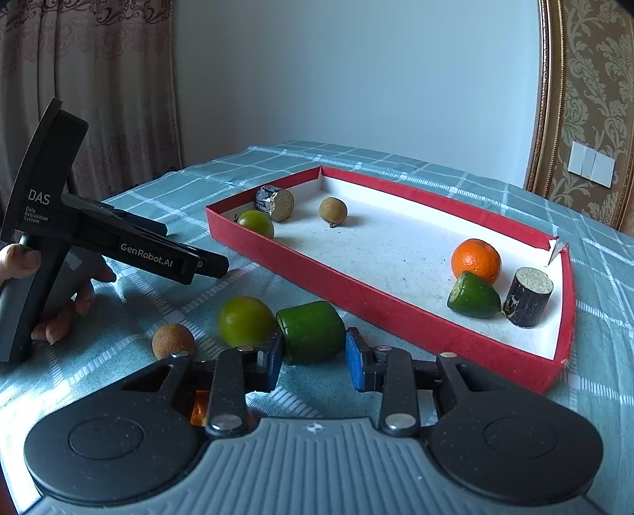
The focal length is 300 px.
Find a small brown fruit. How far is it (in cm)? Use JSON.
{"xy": [333, 211], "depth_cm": 29.5}
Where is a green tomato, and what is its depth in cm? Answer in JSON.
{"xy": [256, 220], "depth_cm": 25.3}
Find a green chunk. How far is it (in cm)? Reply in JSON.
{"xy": [313, 329], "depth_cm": 14.1}
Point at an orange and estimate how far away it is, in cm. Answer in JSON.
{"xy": [474, 256], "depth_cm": 20.5}
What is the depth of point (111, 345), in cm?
16.4
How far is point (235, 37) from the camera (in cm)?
77.4
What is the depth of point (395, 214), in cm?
33.3
